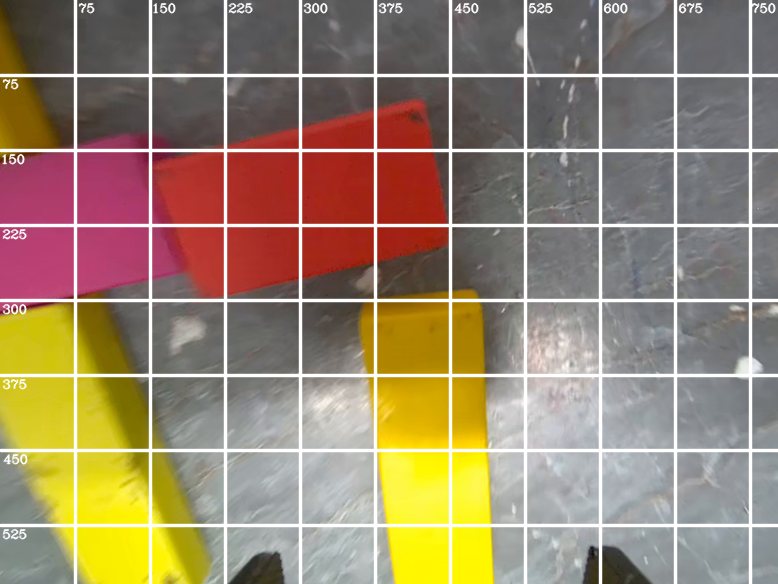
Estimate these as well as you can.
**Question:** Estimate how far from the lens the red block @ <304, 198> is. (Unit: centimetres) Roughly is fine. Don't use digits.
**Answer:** ten centimetres

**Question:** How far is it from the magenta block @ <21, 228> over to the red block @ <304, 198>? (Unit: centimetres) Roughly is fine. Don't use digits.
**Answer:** six centimetres

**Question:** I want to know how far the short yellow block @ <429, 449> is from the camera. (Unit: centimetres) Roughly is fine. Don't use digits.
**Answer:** twelve centimetres

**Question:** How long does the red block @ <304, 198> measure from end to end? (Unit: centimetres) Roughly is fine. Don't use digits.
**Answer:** six centimetres

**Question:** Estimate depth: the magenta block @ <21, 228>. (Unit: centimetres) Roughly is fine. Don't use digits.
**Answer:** ten centimetres

